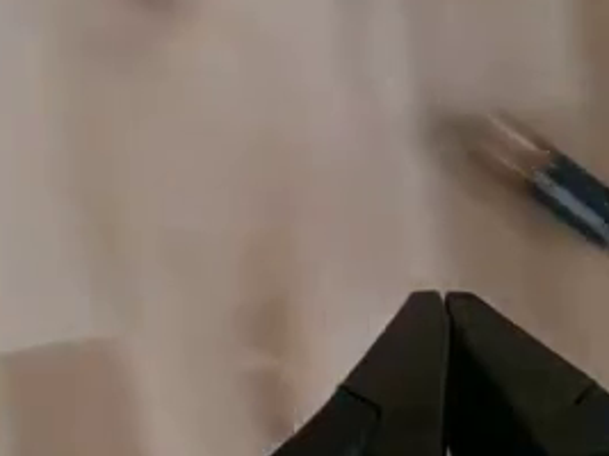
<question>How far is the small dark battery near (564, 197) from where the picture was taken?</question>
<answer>190 mm, roughly.</answer>
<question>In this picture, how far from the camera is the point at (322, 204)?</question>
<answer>202 mm, roughly.</answer>
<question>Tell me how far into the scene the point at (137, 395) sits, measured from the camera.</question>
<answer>About 216 mm.</answer>
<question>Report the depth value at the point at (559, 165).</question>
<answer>190 mm.</answer>
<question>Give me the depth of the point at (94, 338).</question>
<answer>Somewhere near 216 mm.</answer>
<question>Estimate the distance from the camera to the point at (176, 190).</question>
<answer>Around 208 mm.</answer>
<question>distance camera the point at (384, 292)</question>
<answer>202 mm or so.</answer>
